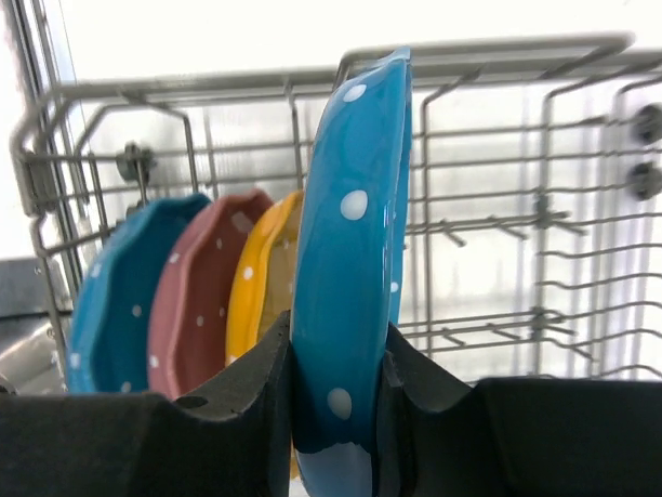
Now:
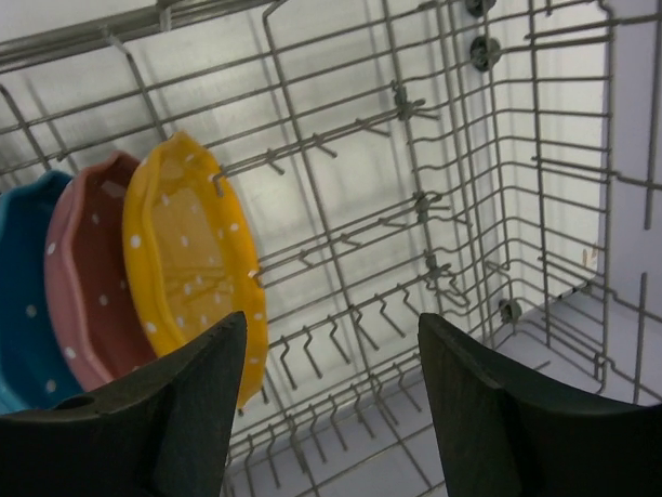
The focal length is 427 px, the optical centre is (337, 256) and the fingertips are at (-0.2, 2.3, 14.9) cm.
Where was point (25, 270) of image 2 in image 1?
[146, 272]
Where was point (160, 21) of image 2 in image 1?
[335, 81]
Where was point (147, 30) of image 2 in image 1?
[320, 89]
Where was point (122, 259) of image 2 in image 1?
[230, 287]
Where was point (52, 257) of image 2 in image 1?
[172, 266]
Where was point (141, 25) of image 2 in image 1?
[316, 82]
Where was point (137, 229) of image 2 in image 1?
[253, 263]
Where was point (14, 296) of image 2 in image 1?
[129, 292]
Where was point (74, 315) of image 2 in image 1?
[169, 326]
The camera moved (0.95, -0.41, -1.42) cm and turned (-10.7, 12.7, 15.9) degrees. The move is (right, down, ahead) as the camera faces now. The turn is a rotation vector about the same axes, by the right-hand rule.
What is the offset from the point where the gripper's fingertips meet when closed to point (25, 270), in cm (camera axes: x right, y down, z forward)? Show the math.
In image 1: (146, 272)
Lens distortion: small
Without the rotation = (146, 272) rotated by (10.7, -12.7, -15.9) degrees = (21, 263)
Parallax in y = 263 − 270 = -7 px, too small to triangulate
Depth ≈ 23.4 cm
Right of the camera ≈ -17.4 cm
Down from the camera ≈ 0.8 cm
From the fingertips = (right, down, depth) − fingertips = (-17.4, 0.8, 23.4) − (-0.2, 2.3, 14.9) = (-17.2, -1.5, 8.5) cm
Between the fingers? no
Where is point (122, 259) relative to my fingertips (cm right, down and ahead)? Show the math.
In image 1: (230, 287)
Lens distortion: small
Without the rotation = (230, 287) rotated by (10.7, -12.7, -15.9) degrees = (126, 251)
Parallax in y = 251 − 259 = -8 px, too small to triangulate
Depth ≈ 27.4 cm
Right of the camera = (x − centre x) × depth / focal length = (122 − 337) × 27.4 / 427 = -13.8 cm
Down from the camera = (y − centre y) × depth / focal length = (259 − 256) × 27.4 / 427 = 0.2 cm
From the fingertips = (right, down, depth) − fingertips = (-13.8, 0.2, 27.4) − (-0.2, 2.3, 14.9) = (-13.6, -2.1, 12.5) cm
Between the fingers? no
